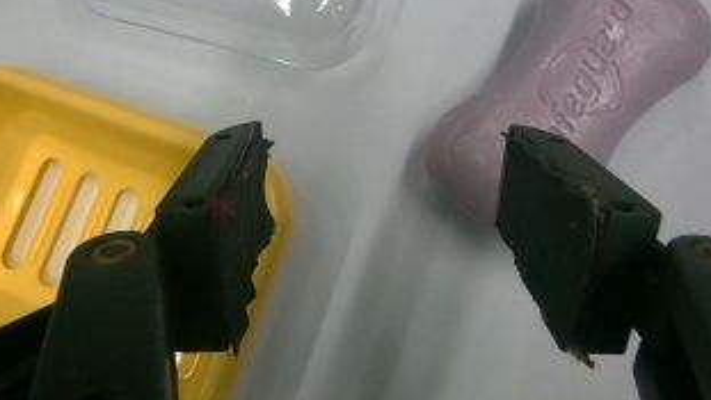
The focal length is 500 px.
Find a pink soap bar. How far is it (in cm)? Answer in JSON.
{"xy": [616, 49], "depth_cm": 13.7}
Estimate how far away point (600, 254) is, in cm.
7.1
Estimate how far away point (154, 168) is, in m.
0.174
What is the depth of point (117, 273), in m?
0.065
